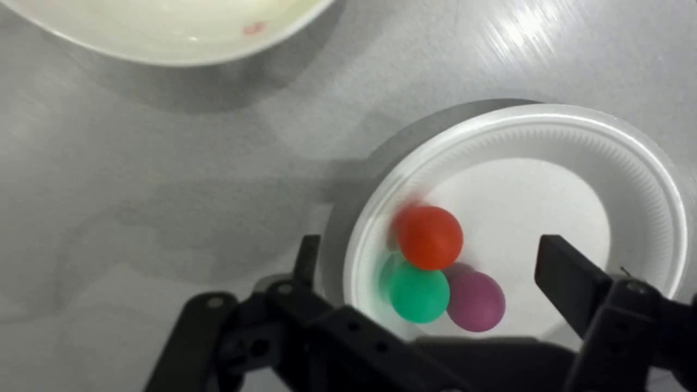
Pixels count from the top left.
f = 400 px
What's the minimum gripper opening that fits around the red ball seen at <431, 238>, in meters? 0.045 m.
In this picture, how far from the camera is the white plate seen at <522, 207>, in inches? 10.5 in.
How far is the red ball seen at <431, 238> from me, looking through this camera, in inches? 9.0 in.
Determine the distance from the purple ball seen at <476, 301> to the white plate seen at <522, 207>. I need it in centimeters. 7.1 cm.
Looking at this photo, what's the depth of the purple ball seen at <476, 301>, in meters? 0.251 m.
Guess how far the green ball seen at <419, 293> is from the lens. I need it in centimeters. 24.7 cm.
